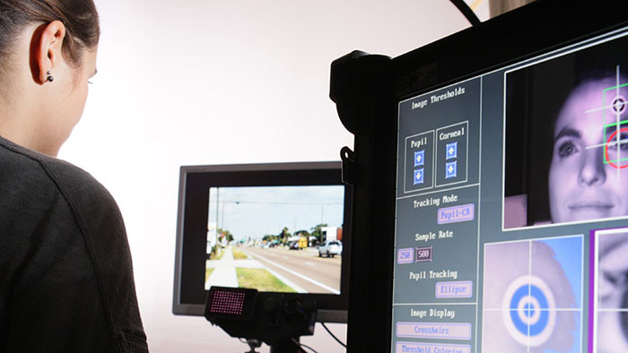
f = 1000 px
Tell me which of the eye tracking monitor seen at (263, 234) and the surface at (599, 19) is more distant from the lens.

The eye tracking monitor seen at (263, 234)

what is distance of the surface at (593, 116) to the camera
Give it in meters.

1.19 meters

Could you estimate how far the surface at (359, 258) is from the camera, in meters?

1.34 meters

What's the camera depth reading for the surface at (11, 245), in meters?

1.30 meters

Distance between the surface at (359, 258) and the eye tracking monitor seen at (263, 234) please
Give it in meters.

1.06 meters

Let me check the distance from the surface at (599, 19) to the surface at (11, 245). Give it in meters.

0.79 meters

